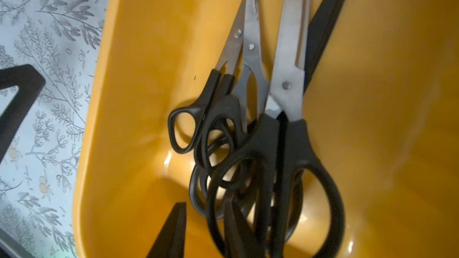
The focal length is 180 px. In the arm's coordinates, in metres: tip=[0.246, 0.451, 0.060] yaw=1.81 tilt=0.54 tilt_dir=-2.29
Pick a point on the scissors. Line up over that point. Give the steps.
Scissors: pixel (286, 102)
Where the gripper would land: (206, 210)
Gap right in the image ≈ 0.039 m
Gap up in the image ≈ 0.053 m
Image right, in the arm's axes = (cos(yaw), sin(yaw)) = (cos(1.81), sin(1.81)) = (-0.237, 0.972)
Image up, in the arm's axes = (-sin(yaw), cos(yaw)) = (-0.972, -0.237)
Move = gap right × image right + gap up × image up = 0.039 × (-0.237, 0.972) + 0.053 × (-0.972, -0.237) = (-0.061, 0.025) m
New position = tip + move = (0.246, 0.451) + (-0.061, 0.025) = (0.185, 0.476) m
Length of the move = √((-0.061)² + 0.025²) = 0.066 m
Lined up before the move (within 0.02 m)? 0.066 ≥ 0.02, so no
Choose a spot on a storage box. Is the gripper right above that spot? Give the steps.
Storage box: pixel (143, 56)
Where the gripper would land: (206, 210)
Gap right in the image ≈ -0.033 m
Gap up in the image ≈ 0.075 m
Image right, in the arm's axes = (cos(yaw), sin(yaw)) = (cos(1.81), sin(1.81)) = (-0.237, 0.972)
Image up, in the arm's axes = (-sin(yaw), cos(yaw)) = (-0.972, -0.237)
Move = gap right × image right + gap up × image up = -0.033 × (-0.237, 0.972) + 0.075 × (-0.972, -0.237) = (-0.065, -0.050) m
New position = tip + move = (0.246, 0.451) + (-0.065, -0.050) = (0.181, 0.401) m
Length of the move = √((-0.065)² + (-0.050)²) = 0.082 m
Lined up (within 0.02 m)? 0.082 ≥ 0.02, so no
